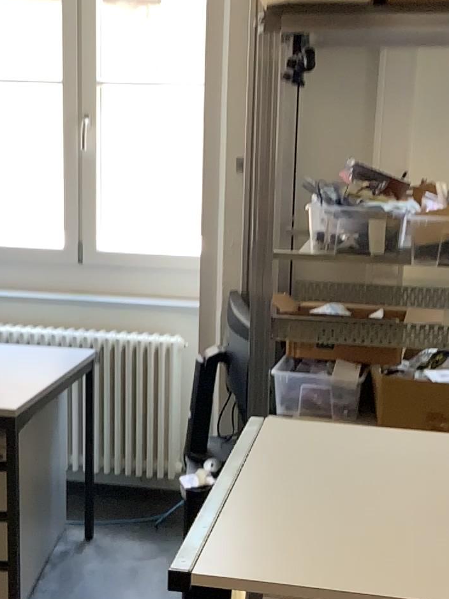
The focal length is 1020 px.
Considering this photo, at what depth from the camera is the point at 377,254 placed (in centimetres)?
290

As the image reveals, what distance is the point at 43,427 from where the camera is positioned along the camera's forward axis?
138 inches

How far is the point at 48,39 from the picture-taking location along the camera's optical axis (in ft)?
14.1

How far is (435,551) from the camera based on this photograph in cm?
119

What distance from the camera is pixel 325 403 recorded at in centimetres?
280

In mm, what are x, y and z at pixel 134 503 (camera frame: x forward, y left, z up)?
(4171, 371, -838)

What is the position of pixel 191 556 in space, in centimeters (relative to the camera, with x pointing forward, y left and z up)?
(117, 4, -30)

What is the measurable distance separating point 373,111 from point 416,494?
94.4 inches

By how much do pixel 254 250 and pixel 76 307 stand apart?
1.65 meters

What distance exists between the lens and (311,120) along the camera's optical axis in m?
3.56

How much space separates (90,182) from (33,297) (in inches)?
22.2

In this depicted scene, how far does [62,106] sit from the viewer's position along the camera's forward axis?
430 cm

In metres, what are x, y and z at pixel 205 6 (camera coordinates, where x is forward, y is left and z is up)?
(3.64, 0.07, 1.05)

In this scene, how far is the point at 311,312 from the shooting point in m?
3.23

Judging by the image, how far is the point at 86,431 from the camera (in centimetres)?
424
